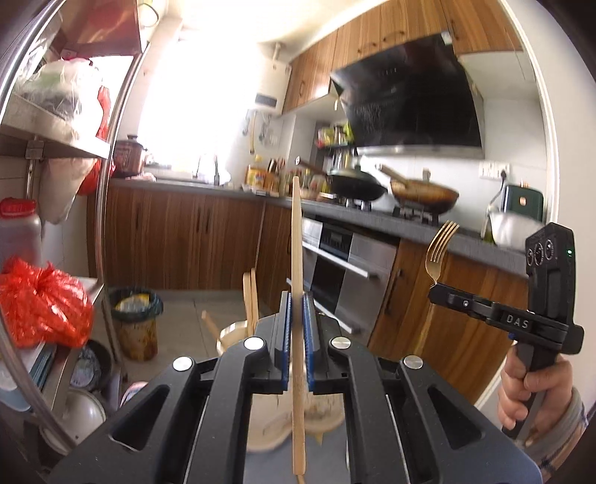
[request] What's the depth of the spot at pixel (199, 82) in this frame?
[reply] about 60.9 in
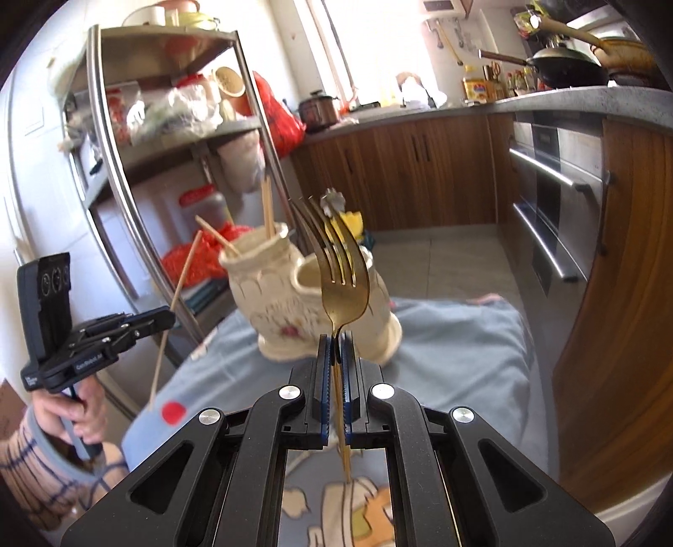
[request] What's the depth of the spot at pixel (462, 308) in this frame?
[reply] about 11.7 in
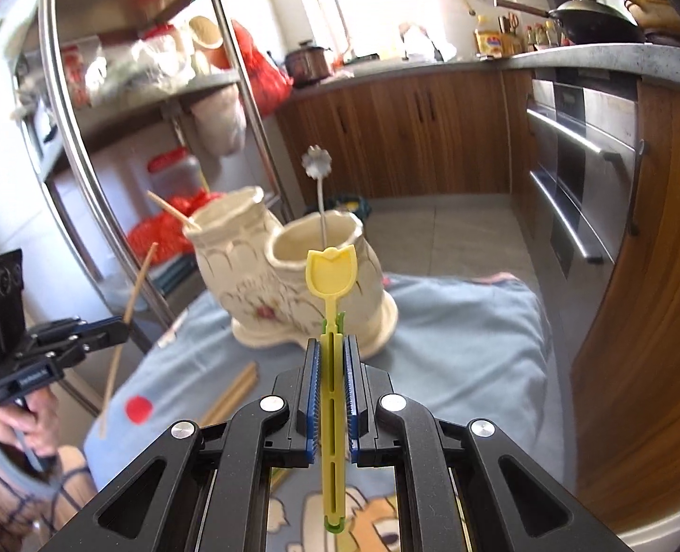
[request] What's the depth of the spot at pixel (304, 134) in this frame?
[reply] about 58.0 in
